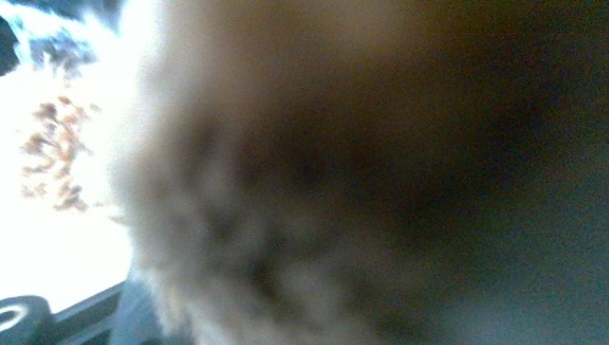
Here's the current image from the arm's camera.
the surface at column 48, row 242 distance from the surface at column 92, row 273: 4.6 cm
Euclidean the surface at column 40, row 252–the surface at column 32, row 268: 1.1 cm
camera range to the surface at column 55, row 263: 17.2 cm
